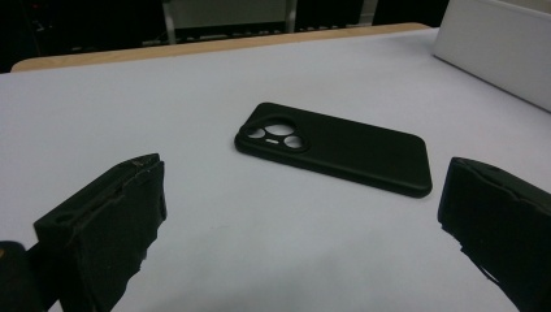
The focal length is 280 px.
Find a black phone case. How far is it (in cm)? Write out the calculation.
Position in the image: (365, 154)
Edge pixels: (244, 123), (429, 170)
Apparent span = sqrt((429 - 244)^2 + (170 - 123)^2) = 191 px
Real span ≈ 16.1 cm
Distance from the camera = focal length * real span / apparent span = 280 * 16.1 / 191 = 23.6 cm
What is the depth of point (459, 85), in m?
0.382
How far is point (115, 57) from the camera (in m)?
0.407
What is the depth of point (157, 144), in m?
0.245
